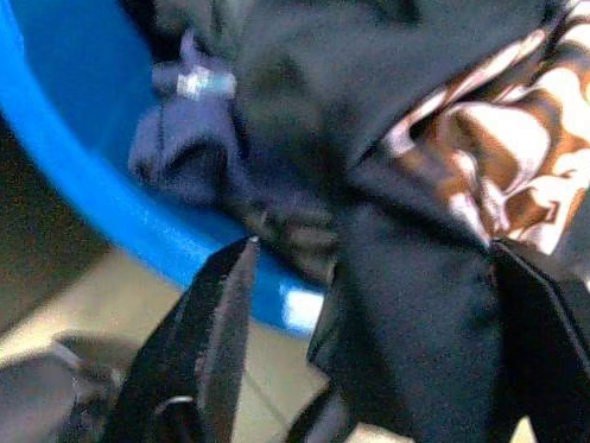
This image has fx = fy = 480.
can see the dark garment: 1
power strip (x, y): Can't see any power strip
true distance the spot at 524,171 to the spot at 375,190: 3.9 cm
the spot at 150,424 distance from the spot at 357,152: 6.5 cm
